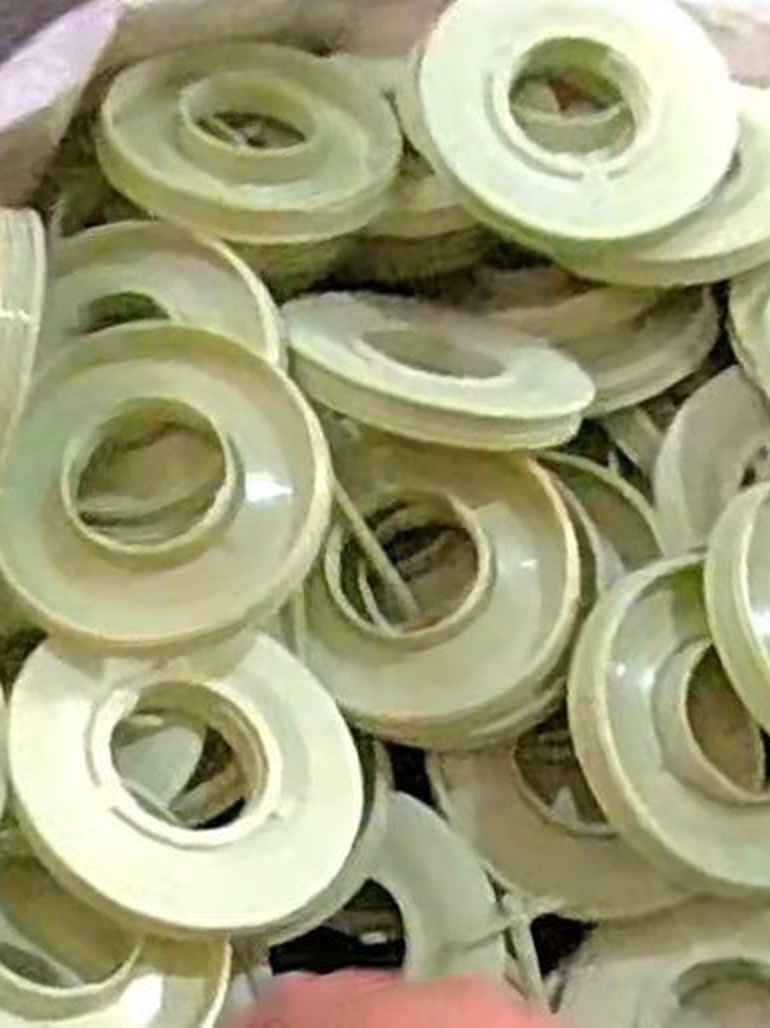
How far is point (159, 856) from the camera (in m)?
0.50
